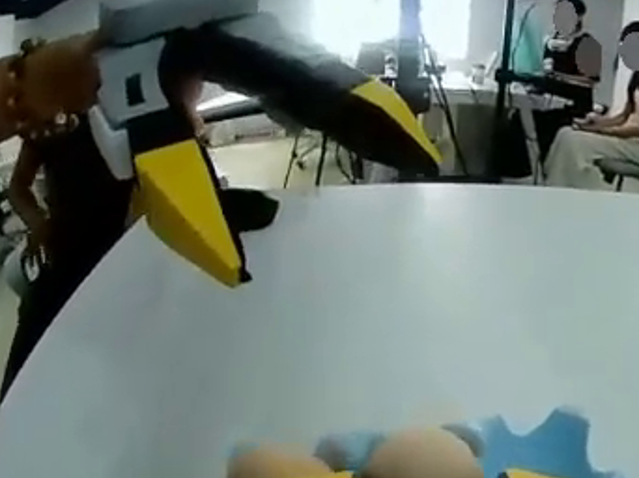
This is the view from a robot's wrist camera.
Comparing the surface at (499, 357) with the surface at (475, 30), the object at greater depth is the surface at (475, 30).
The estimated depth of the surface at (574, 239) from the camera is 317 millimeters.
Ranking the surface at (150, 333) and the surface at (268, 253) by depth, the farther comes out as the surface at (268, 253).
Depth comparison of the surface at (626, 17) and the surface at (415, 157): the farther is the surface at (626, 17).
